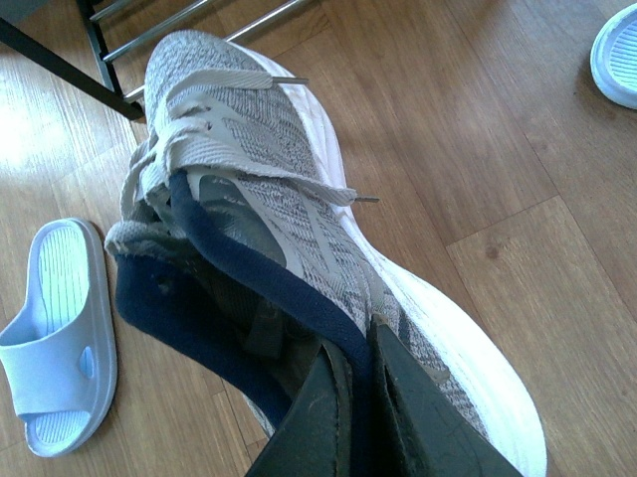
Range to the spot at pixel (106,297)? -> roughly 43 cm
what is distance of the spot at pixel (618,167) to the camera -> roughly 34 cm
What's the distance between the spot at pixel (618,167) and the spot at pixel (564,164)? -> roughly 4 cm
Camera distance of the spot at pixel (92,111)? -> roughly 49 cm
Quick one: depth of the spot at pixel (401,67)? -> roughly 39 cm
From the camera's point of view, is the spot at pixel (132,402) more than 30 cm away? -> yes
